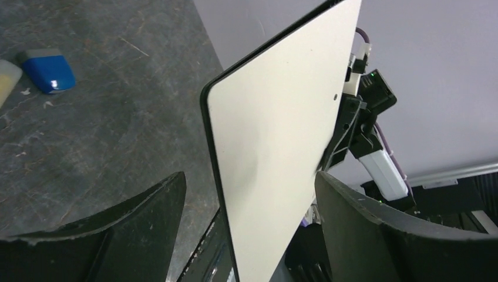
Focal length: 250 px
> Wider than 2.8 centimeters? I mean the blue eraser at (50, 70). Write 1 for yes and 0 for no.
1
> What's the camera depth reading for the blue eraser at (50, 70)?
31.0 centimeters
